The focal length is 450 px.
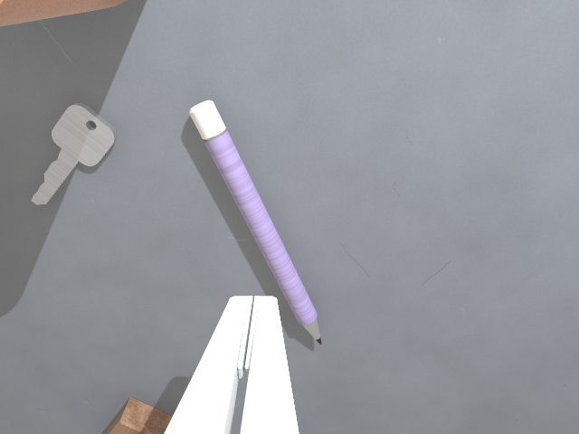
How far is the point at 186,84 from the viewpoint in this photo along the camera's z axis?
174mm

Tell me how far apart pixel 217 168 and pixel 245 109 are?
28mm

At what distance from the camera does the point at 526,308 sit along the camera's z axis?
0.718 feet

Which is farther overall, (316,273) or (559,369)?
(559,369)

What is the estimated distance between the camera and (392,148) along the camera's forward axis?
18.3 cm

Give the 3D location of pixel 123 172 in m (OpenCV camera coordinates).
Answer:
(-0.071, -0.019, 0.192)

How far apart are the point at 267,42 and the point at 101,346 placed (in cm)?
17.8

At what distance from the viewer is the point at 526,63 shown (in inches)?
6.53

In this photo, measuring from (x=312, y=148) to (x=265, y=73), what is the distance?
0.035 m

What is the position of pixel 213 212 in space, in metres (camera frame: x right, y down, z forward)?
(-0.034, -0.002, 0.200)

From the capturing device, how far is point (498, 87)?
0.170 meters

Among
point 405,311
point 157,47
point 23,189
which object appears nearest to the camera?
point 157,47

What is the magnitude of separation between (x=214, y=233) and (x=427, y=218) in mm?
95

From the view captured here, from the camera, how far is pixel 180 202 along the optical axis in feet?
0.649

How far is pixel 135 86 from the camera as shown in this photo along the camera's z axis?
0.573ft

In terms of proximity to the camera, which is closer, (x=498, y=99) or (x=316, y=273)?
(x=498, y=99)

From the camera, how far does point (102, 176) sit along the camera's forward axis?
19.3 cm
